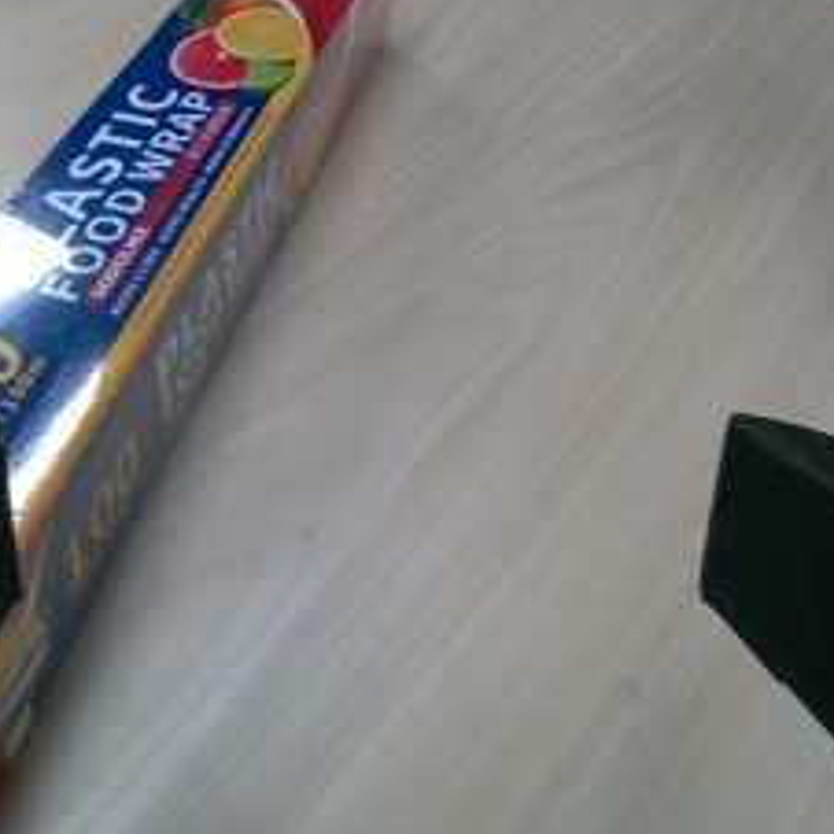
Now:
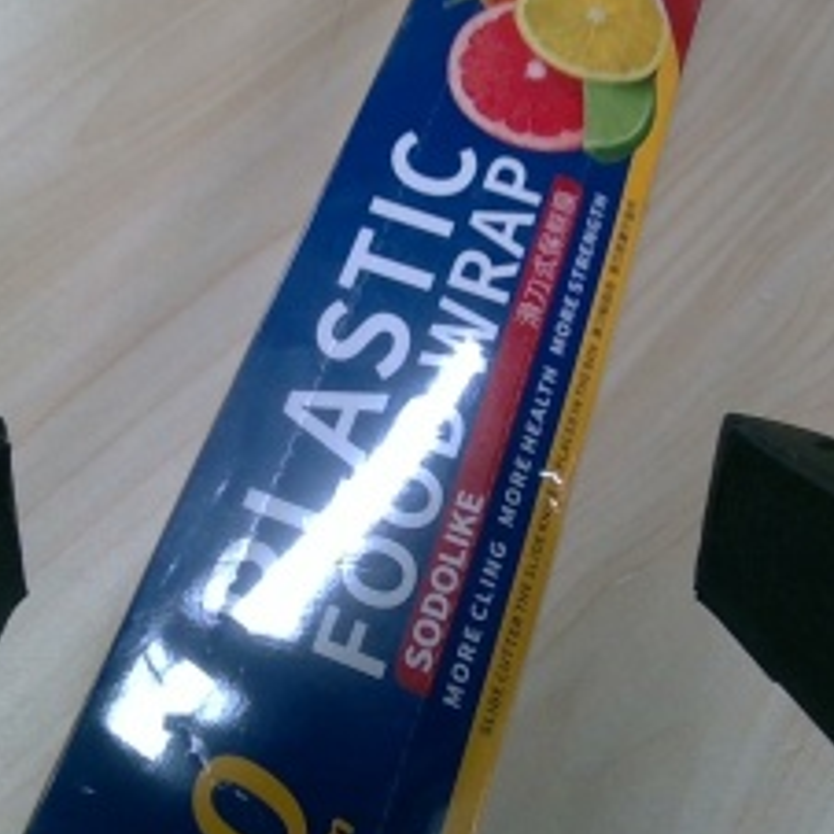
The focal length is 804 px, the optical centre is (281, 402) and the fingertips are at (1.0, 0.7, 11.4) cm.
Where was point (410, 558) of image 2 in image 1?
[101, 253]
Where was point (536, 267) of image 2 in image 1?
[202, 136]
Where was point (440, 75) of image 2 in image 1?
[165, 60]
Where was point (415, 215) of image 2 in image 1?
[137, 118]
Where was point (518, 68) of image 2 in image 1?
[211, 55]
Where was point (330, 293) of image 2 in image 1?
[81, 151]
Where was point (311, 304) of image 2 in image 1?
[69, 156]
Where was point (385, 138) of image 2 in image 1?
[127, 87]
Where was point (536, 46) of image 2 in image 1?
[224, 46]
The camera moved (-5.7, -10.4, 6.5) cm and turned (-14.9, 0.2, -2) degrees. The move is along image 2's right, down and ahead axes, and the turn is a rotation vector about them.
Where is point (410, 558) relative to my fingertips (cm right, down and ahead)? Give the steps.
Same point in image 1: (101, 253)
Lens distortion: small
Corrected for the turn = (101, 253) rotated by (14.9, -0.2, 2) degrees = (91, 13)
Shift in y = 13 − 558 = -545 px
Pixels from centre = 13 − 402 = -389 px
Depth = (focal length × move down − pixels from centre × move ahead) ÷ shift = (804 × (-10.4) − (-389) × 6.5) ÷ (-545) = (-8361.6 − (-2528.5)) ÷ (-545) = -5833.1 ÷ (-545) = 10.7 cm
Right of the camera = (x − centre x) × depth ÷ focal length = (410 − 281) × 10.7 ÷ 804 = 1.7 cm
Down from the camera = (y − centre y) × depth ÷ focal length = (558 − 402) × 10.7 ÷ 804 = 2.1 cm
From the fingertips = (right, down, depth) − fingertips = (1.7, 2.1, 10.7) − (1.0, 0.7, 11.4) = (0.7, 1.4, -0.7) cm
Would closing now pinch that exact spot? maybe
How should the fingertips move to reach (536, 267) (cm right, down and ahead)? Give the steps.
Same point in image 1: (202, 136)
Lens distortion: small
Corrected for the turn = (202, 136) rotated by (14.9, -0.2, 2) degrees = (203, -128)
Shift in y = -128 − 267 = -395 px
Pixels from centre = -128 − 402 = -530 px
Depth = (focal length × move down − pixels from centre × move ahead) ÷ shift = (804 × (-10.4) − (-530) × 6.5) ÷ (-395) = (-8361.6 − (-3445)) ÷ (-395) = -4916.6 ÷ (-395) = 12.4 cm
Right of the camera = (x − centre x) × depth ÷ focal length = (536 − 281) × 12.4 ÷ 804 = 3.9 cm
Down from the camera = (y − centre y) × depth ÷ focal length = (267 − 402) × 12.4 ÷ 804 = -2.1 cm
From the fingertips = (right, down, depth) − fingertips = (3.9, -2.1, 12.4) − (1.0, 0.7, 11.4) = (2.9, -2.8, 1.0) cm
Would closing now pinch that exact spot? no
